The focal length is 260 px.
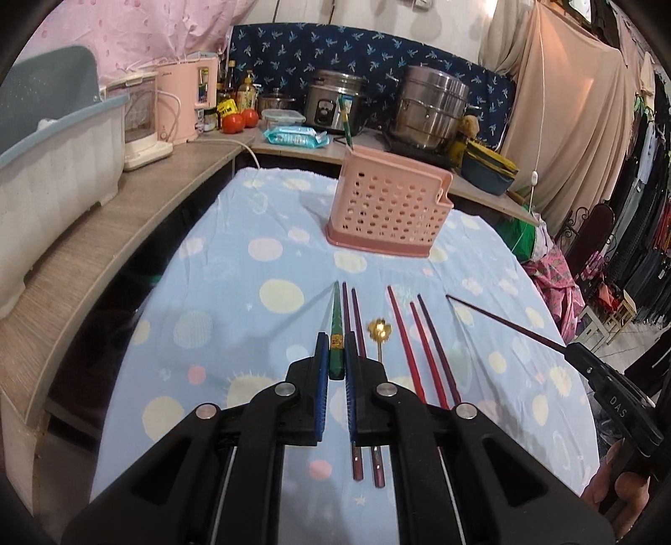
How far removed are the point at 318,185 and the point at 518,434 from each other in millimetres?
584

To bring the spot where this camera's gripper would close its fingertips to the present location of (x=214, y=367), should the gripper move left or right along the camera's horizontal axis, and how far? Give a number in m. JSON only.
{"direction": "left", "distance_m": 0.117}

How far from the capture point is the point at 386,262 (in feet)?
1.283

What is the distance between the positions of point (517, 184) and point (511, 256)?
0.878 meters

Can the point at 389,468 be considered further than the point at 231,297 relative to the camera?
No

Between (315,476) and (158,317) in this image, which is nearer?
(315,476)

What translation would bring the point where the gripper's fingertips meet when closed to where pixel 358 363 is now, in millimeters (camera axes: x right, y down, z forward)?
(9, -1, -39)

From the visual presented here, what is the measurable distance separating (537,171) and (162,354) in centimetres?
163.4

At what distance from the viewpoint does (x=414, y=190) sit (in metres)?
0.344

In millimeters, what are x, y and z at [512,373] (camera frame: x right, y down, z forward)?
(245, 141, 276)

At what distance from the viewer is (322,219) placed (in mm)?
448

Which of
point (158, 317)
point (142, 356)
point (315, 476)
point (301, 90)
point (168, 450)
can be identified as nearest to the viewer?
point (168, 450)

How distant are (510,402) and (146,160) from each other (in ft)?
2.556

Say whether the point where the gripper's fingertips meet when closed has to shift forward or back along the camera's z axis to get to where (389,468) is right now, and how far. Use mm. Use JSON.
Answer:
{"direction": "forward", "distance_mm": 49}

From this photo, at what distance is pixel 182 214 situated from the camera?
17.66 inches

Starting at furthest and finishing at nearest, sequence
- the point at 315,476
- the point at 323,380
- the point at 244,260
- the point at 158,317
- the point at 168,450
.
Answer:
1. the point at 244,260
2. the point at 158,317
3. the point at 315,476
4. the point at 323,380
5. the point at 168,450

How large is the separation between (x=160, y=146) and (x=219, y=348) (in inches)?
20.59

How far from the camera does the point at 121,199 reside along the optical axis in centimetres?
31.4

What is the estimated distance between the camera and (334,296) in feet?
1.045

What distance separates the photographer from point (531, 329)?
0.347m

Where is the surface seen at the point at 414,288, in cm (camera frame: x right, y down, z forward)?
(11.4, 2.3, 36.2)

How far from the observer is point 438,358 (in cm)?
28.0

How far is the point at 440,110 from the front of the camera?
733 mm

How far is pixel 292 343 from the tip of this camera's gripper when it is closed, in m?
0.143

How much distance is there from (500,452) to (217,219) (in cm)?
43.3

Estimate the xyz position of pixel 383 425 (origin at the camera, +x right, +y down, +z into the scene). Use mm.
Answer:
(13, 44, 63)

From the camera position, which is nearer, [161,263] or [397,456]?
[397,456]
